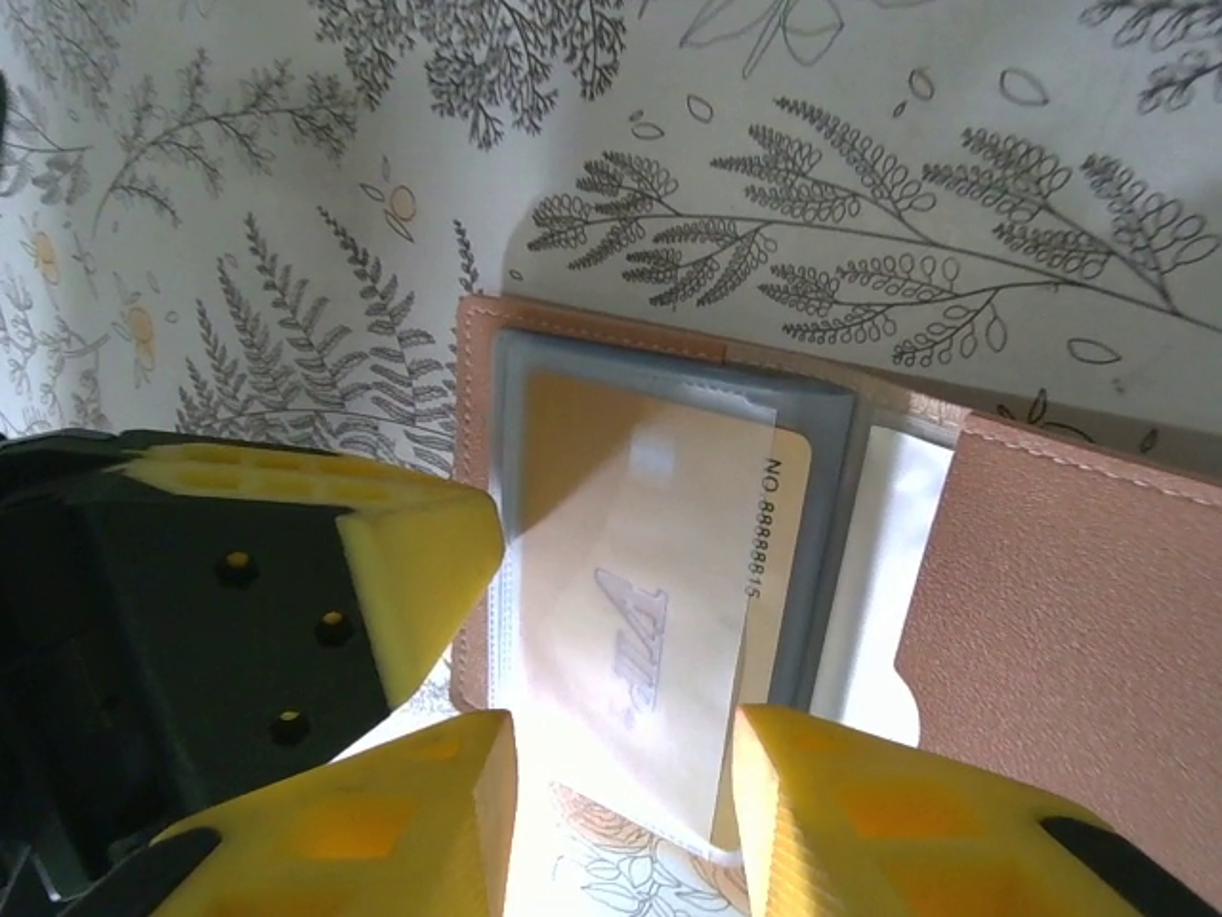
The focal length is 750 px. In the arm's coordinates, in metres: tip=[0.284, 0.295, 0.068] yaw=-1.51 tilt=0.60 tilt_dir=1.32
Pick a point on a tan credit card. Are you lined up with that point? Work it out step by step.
Tan credit card: pixel (657, 574)
Spot straight below the gripper: (755, 611)
Offset right in the picture ≈ -0.019 m
Offset up in the picture ≈ 0.002 m
Picture right, in the arm's axes = (cos(yaw), sin(yaw)) = (cos(-1.51), sin(-1.51)) = (0.061, -0.998)
Picture up, in the arm's axes = (-sin(yaw), cos(yaw)) = (0.998, 0.061)
Move = offset right × picture right + offset up × picture up = -0.019 × (0.061, -0.998) + 0.002 × (0.998, 0.061) = (0.001, 0.019) m
Goal = tip + move = (0.284, 0.295) + (0.001, 0.019) = (0.285, 0.314) m
Length of the move = √(0.001² + 0.019²) = 0.019 m
Lined up (within 0.02 m)? 0.019 < 0.02, so yes
